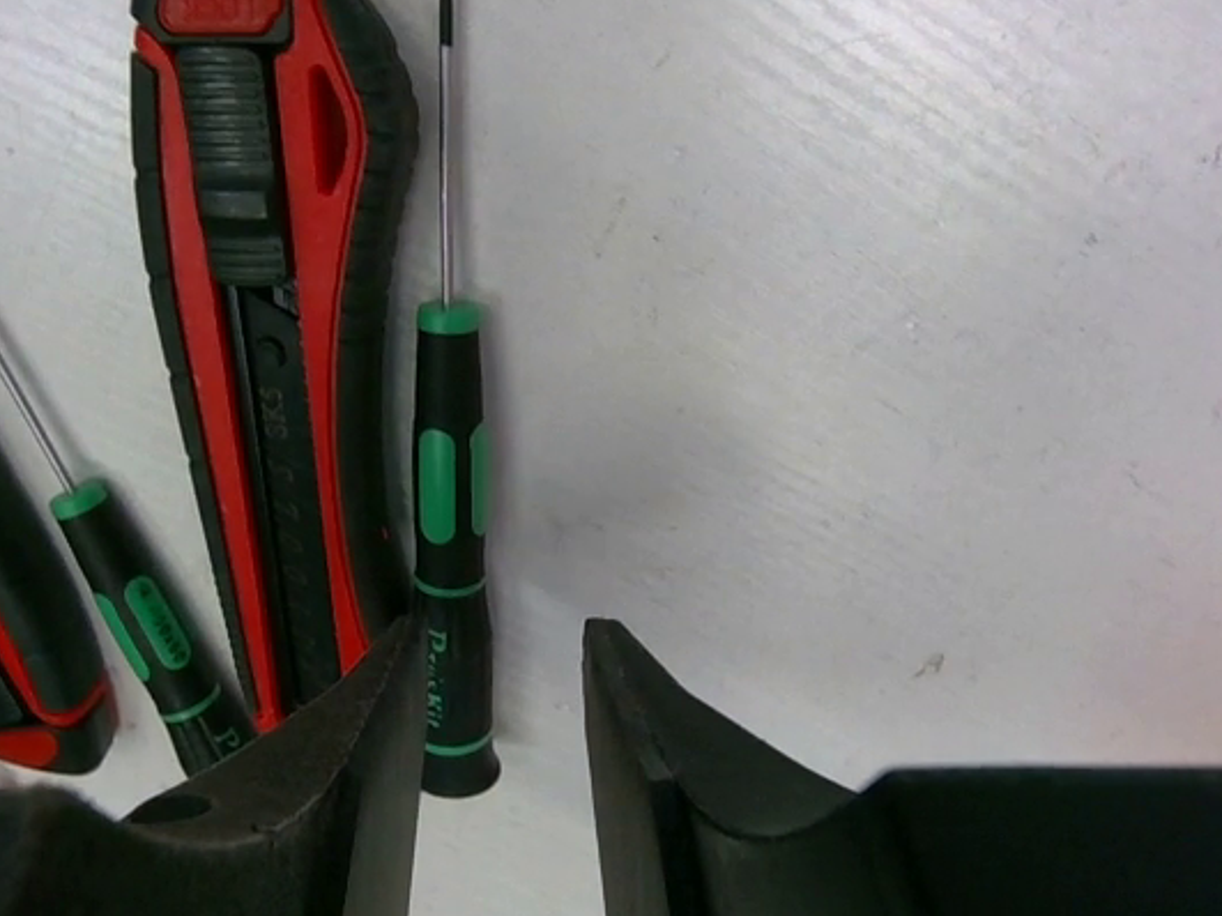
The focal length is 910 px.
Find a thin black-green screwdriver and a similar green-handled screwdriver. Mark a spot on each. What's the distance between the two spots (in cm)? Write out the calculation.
Thin black-green screwdriver: pixel (452, 459), depth: about 15.0 cm
Similar green-handled screwdriver: pixel (208, 723), depth: about 18.6 cm
Difference across the image: about 7.5 cm
Depth difference = 18.6 - 15.0 = 3.6 cm
Distance = sqrt(difference across the image^2 + depth difference^2) = sqrt(7.5^2 + 3.6^2) = 8.3 cm
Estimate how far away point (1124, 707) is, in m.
0.171
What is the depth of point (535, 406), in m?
0.156
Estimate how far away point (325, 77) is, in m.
0.122
